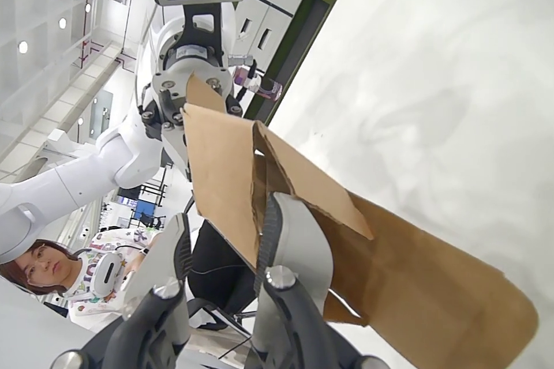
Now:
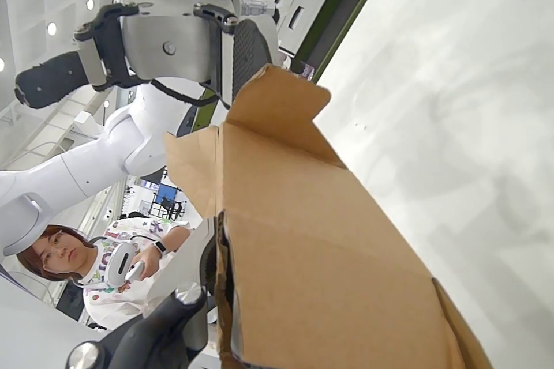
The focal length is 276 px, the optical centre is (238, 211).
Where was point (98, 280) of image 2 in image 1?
[83, 291]
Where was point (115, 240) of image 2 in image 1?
[100, 251]
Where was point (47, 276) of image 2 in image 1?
[32, 290]
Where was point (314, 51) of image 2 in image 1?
[281, 70]
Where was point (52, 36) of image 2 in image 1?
[23, 54]
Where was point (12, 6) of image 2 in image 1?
out of view
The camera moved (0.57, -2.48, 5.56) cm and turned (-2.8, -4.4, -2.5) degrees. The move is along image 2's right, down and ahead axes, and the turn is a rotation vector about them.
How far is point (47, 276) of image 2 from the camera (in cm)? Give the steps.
Same point in image 1: (32, 290)
Lens distortion: too large to triangulate
Estimated depth ≈ 84.2 cm
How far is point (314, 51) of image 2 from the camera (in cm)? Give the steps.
Same point in image 1: (281, 70)
Lens distortion: small
With the camera's turn undone = (281, 70) rotated by (2.8, 4.4, 2.5) degrees = (311, 53)
Shift in x = 311 - 314 = -3 px, too small to triangulate
Estimated depth ≈ 95.6 cm
